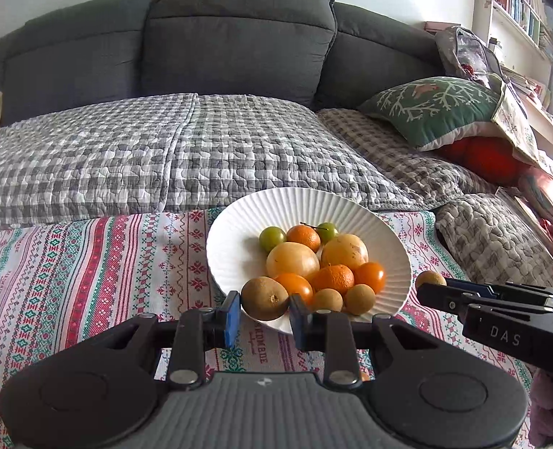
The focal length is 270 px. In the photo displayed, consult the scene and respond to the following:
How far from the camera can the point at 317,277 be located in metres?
0.238

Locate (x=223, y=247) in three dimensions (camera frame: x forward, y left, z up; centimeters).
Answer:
(26.4, 5.2, -2.3)

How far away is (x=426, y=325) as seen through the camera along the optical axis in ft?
0.778

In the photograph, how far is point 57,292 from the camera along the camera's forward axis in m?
0.210

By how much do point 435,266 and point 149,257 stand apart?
14.28 inches

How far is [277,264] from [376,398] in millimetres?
196

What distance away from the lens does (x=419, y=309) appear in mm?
253

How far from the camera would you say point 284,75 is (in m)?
0.721

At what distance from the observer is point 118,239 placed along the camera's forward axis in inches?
11.04

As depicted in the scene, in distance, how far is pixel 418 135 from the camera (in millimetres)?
465

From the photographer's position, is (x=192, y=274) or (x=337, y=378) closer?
(x=337, y=378)

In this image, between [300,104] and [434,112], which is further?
[300,104]

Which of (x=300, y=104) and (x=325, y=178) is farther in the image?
(x=300, y=104)

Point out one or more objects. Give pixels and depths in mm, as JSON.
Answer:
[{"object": "white ribbed bowl", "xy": [308, 205], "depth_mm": 343}, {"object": "brown round fruit", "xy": [266, 299], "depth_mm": 144}]

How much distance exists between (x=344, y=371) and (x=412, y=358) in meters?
0.020

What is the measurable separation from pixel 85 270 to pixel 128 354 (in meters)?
0.246

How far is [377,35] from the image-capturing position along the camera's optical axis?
730mm

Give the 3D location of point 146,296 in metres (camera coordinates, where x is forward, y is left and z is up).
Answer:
(0.227, 0.122, -0.067)
